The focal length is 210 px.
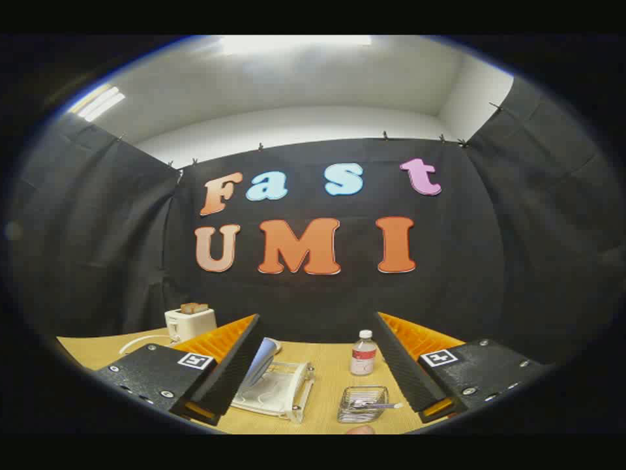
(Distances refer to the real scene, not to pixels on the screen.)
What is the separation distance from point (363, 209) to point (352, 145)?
15.12 inches

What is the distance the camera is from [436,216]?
2.516ft

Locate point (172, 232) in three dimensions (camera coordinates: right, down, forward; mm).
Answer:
(-756, -22, 973)

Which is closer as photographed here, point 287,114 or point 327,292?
point 327,292

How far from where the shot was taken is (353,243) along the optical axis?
2.615 feet

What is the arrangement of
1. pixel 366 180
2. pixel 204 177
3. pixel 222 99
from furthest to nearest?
pixel 222 99 > pixel 204 177 > pixel 366 180

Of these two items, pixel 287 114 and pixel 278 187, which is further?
pixel 287 114

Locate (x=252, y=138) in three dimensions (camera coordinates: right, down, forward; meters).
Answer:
(-0.419, -0.778, 1.317)

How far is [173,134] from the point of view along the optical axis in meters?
1.507

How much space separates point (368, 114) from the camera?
4.368 feet

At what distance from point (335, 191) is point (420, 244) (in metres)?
0.420

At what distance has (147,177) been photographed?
35.16 inches

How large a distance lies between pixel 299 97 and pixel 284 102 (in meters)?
0.133

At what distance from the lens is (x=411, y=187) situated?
0.817 meters

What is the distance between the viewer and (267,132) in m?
1.329

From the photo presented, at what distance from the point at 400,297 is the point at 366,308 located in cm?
13.6

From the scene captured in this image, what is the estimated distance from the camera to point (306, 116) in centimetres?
136.4
